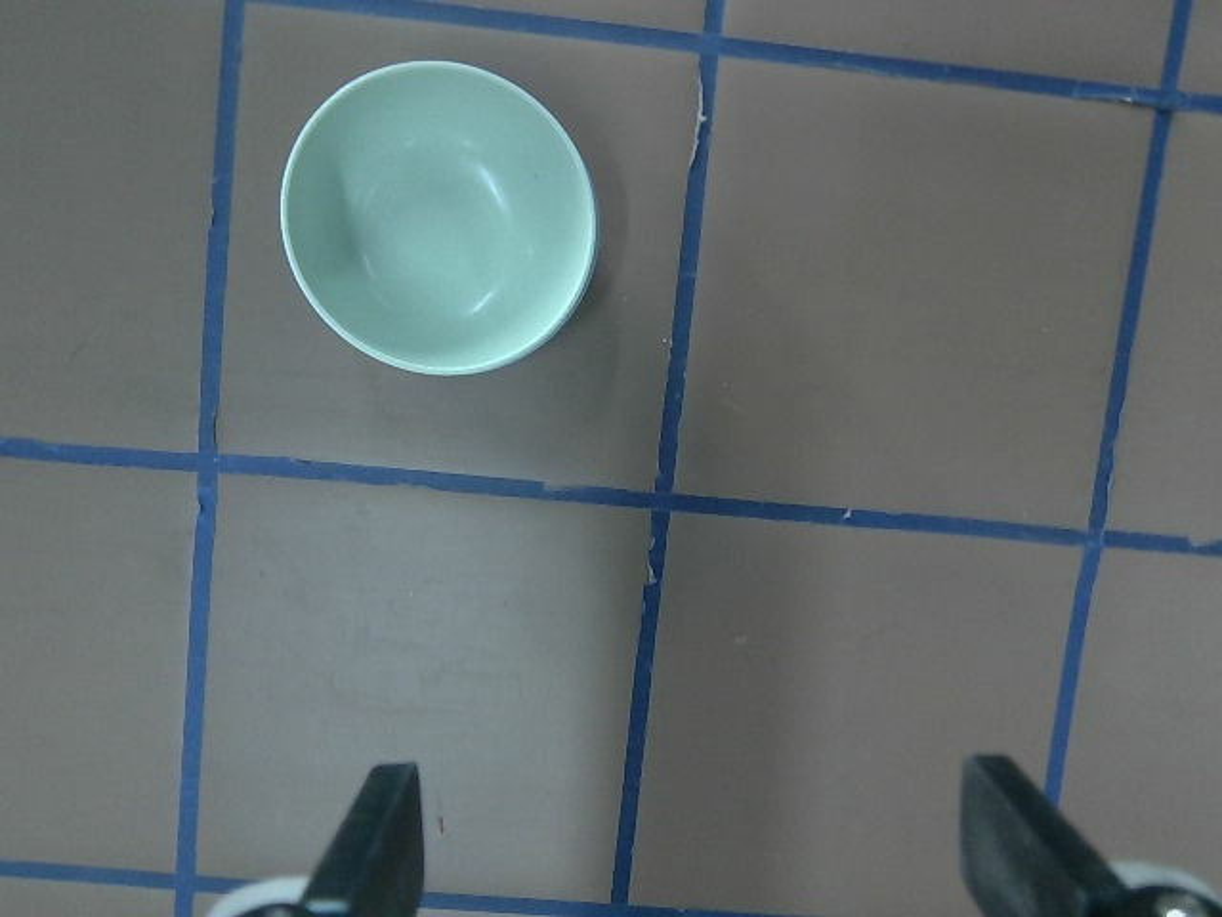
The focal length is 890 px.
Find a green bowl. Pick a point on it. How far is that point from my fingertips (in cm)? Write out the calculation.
Where the fingertips would meet: pixel (684, 779), depth ≈ 16.0 cm
Green bowl: pixel (440, 214), depth ≈ 44.6 cm
Forward = object depth − fingertip depth = 44.6 − 16.0 = 28.6 cm
Right of the fingertips ≈ -10.1 cm
Down from the fingertips ≈ -18.2 cm
Distance = √(forward² + right² + down²) = √(28.6² + (-10.1)² + (-18.2)²) = 35.4 cm
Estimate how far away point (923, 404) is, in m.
0.479
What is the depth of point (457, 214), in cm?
44.7
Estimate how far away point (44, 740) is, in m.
0.478
